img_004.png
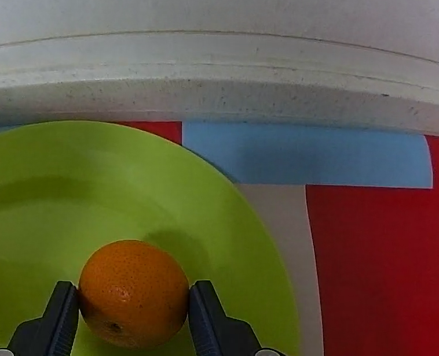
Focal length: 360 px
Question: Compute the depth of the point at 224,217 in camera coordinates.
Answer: 15.2 centimeters

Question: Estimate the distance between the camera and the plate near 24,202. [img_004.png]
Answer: 15.7 centimeters

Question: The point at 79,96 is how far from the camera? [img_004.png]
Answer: 17.5 centimeters

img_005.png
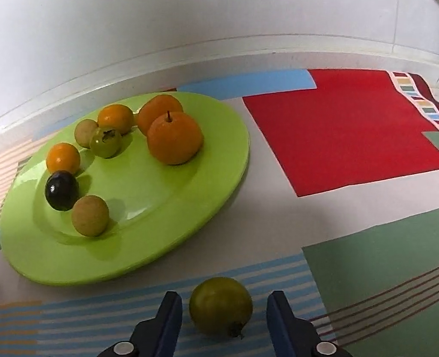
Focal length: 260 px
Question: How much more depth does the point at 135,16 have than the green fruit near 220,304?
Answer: 13.9 centimeters

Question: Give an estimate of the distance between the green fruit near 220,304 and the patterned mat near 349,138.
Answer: 18.1 centimeters

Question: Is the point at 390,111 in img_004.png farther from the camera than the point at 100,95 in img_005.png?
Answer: no

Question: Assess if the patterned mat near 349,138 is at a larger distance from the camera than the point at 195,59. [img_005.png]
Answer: no

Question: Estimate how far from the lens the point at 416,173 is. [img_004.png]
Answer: 19.3 centimeters

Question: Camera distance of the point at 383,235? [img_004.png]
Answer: 17.2 centimeters

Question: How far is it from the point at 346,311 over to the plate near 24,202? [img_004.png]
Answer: 16.3 centimeters

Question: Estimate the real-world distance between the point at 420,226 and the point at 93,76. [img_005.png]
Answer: 34.3 centimeters

